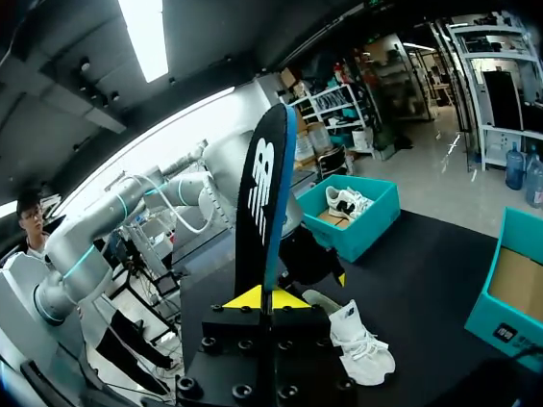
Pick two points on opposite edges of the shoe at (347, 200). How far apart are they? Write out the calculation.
Real size ≈ 11.5 cm
Edges: (343, 216), (351, 189)
Size in pixels = √((351 - 343)² + (216 - 189)²) = 28 px
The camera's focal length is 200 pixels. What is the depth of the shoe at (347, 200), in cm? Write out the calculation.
Distance from the camera = focal length · real size / size in pixels = 200 · 11.5 / 28 = 82.1 cm
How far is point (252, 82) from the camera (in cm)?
439.8
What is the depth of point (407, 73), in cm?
321.0
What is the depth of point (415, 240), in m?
0.528
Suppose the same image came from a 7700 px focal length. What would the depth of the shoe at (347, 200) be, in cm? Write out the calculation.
Distance from the camera = focal length · real size / size in pixels = 7700 · 11.5 / 28 = 3162.5 cm
